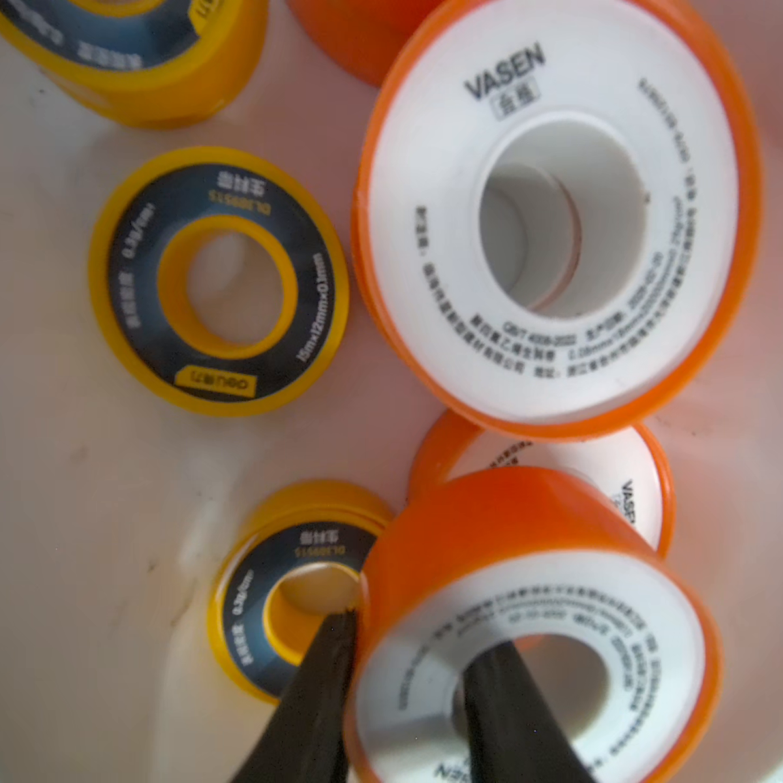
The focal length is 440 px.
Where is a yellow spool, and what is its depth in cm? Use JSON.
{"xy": [315, 526], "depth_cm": 11.8}
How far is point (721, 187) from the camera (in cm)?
7.3
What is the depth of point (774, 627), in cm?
9.7
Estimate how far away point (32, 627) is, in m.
0.076
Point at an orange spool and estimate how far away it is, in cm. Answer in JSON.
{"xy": [558, 205], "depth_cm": 9.4}
